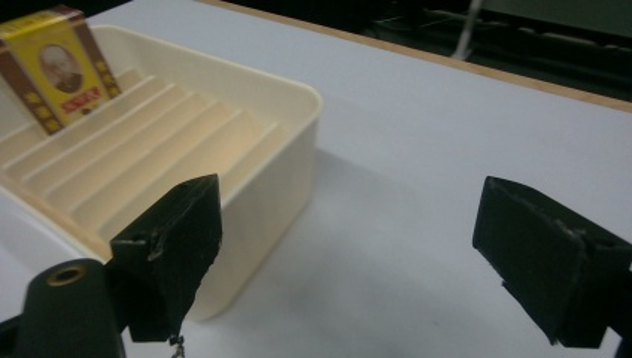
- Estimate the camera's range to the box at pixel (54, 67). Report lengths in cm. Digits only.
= 21
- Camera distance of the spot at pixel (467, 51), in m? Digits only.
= 1.63
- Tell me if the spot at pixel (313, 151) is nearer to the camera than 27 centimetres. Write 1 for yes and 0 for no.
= 1
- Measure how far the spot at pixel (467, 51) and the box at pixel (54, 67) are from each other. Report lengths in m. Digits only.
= 1.79
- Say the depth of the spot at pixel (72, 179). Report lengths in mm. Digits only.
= 198
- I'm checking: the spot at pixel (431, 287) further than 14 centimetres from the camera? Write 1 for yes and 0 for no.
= 1
